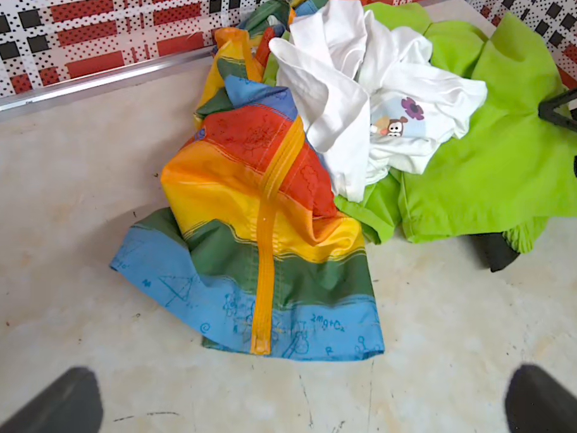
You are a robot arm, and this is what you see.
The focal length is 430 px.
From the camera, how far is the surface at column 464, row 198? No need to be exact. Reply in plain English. Measured from the camera, the surface at column 464, row 198 is 43 cm away.
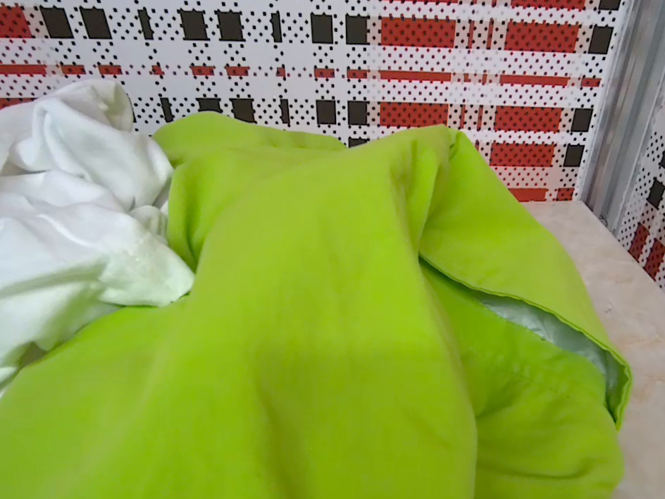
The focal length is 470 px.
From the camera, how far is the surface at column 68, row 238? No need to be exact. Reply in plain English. Measured from the camera, the surface at column 68, row 238 is 18 cm away.
